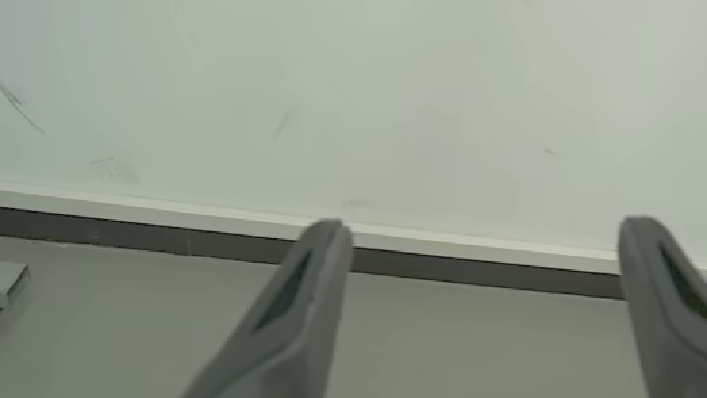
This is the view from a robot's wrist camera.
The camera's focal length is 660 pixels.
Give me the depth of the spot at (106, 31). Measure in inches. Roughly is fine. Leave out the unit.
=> 26
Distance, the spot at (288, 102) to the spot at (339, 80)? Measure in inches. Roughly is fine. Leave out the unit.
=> 2
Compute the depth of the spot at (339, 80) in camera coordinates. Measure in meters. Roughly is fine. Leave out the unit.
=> 0.67
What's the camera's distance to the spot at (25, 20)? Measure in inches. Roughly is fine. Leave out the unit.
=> 27
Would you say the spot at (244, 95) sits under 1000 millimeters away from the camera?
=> Yes
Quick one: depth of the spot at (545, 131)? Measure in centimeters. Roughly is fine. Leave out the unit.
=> 68
